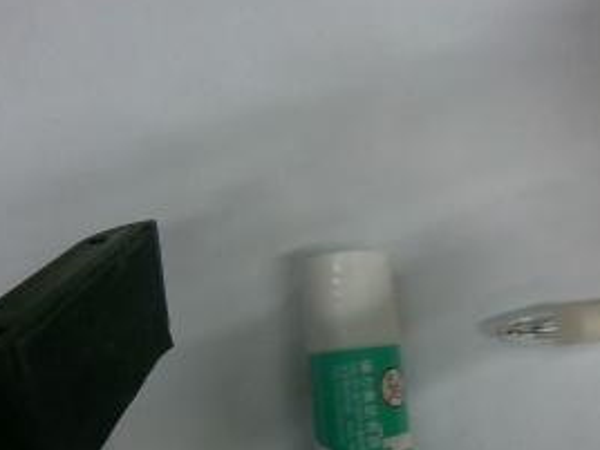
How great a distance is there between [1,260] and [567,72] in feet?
0.65

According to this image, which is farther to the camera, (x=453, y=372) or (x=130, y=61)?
(x=130, y=61)

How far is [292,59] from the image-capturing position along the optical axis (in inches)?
6.72

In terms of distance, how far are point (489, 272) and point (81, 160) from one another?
0.14 m

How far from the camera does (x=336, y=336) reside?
122mm

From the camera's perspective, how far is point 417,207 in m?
0.15

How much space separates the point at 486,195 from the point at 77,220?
13.0 cm

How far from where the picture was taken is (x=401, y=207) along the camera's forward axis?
0.15 m

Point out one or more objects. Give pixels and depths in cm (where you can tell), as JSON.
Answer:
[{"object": "clear pen", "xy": [563, 323]}, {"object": "glue stick", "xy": [361, 375], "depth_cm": 11.8}]

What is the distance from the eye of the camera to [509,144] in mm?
158

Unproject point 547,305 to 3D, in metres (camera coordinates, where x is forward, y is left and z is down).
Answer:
(0.142, -0.077, 0.025)

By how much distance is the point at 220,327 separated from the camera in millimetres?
147

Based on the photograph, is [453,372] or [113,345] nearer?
[113,345]

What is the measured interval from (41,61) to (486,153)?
0.509ft

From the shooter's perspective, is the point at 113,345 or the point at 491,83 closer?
the point at 113,345

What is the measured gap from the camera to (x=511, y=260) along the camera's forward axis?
14.7 centimetres

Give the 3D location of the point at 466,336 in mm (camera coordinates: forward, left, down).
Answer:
(142, -50, 34)

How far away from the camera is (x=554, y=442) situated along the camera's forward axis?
13.3 centimetres
